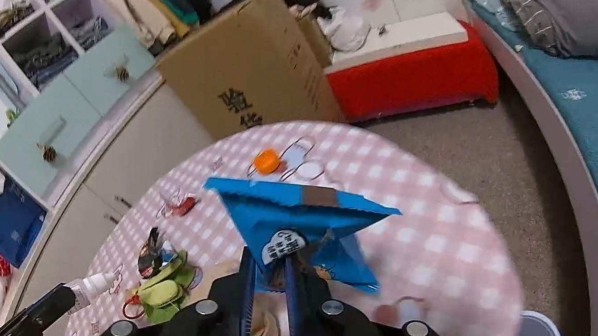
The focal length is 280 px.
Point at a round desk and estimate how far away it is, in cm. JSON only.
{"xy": [425, 223], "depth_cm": 17.2}
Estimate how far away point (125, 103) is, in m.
0.937
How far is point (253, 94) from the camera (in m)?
0.916
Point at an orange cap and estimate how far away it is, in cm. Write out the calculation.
Location: (267, 161)
Edge pixels: (254, 169), (278, 155)
Size in the image = √((278 − 254)² + (169 − 155)²) = 28 px
Real size ≈ 3.2 cm
Distance = focal length × real size ÷ size in the image = 280 × 3.2 ÷ 28 = 32.0 cm
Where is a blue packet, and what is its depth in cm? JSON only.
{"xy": [299, 219], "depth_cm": 10.5}
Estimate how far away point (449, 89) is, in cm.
97.9
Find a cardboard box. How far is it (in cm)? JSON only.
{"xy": [250, 67], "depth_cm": 82.8}
